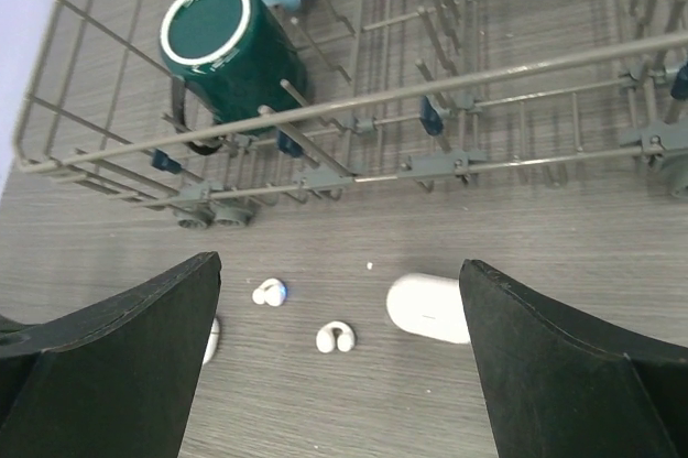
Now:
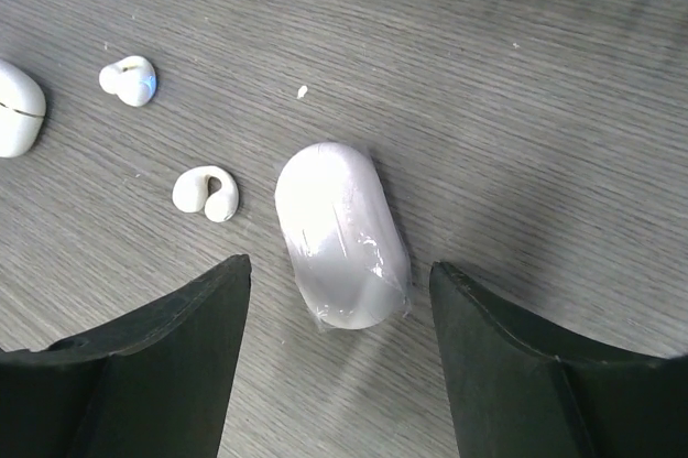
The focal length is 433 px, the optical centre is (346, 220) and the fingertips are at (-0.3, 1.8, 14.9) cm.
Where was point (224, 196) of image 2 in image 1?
[346, 335]
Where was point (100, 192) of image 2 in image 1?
[265, 365]
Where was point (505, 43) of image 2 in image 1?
[461, 209]
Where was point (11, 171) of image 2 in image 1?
[200, 375]
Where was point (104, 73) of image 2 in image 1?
[255, 294]
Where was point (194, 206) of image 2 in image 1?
[330, 347]
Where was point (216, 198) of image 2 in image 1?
[342, 337]
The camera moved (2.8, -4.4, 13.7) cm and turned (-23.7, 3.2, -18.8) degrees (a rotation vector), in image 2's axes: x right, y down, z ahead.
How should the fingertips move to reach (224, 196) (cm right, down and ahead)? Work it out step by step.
Match in image 1: (346, 335)
Lens distortion: small
Without the rotation = (346, 335) rotated by (23.7, -3.2, 18.8) degrees = (315, 146)
Parallax in x = 315 - 224 = 91 px
Pixels from centre = 315 - 346 = -31 px
Depth = (focal length * move right - pixels from centre * move ahead) / parallax = (433 * 2.8 - (-31) * 13.7) / 91 = (1212.4 - (-424.7)) / 91 = 1637.1 / 91 = 18.0 cm
Right of the camera = (x - centre x) * depth / focal length = (224 - 346) * 18.0 / 433 = -5.1 cm
Down from the camera = (y - centre y) * depth / focal length = (196 - 220) * 18.0 / 433 = -1.0 cm
Offset = (right, down, depth) - fingertips = (-5.1, -1.0, 18.0) - (-0.3, 1.8, 14.9) = (-4.8, -2.8, 3.1) cm
Between the fingers? no
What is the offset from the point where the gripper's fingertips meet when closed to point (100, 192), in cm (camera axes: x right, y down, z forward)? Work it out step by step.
Match in image 1: (265, 365)
Lens distortion: small
Without the rotation = (265, 365) rotated by (23.7, -3.2, 18.8) degrees = (231, 148)
Parallax in x = 231 - 100 = 131 px
Pixels from centre = 231 - 346 = -115 px
Depth = (focal length * move right - pixels from centre * move ahead) / parallax = (433 * 2.8 - (-115) * 13.7) / 131 = (1212.4 - (-1575.5)) / 131 = 2787.9 / 131 = 21.3 cm
Right of the camera = (x - centre x) * depth / focal length = (100 - 346) * 21.3 / 433 = -12.1 cm
Down from the camera = (y - centre y) * depth / focal length = (192 - 220) * 21.3 / 433 = -1.4 cm
Offset = (right, down, depth) - fingertips = (-12.1, -1.4, 21.3) - (-0.3, 1.8, 14.9) = (-11.8, -3.2, 6.4) cm
Between the fingers? no
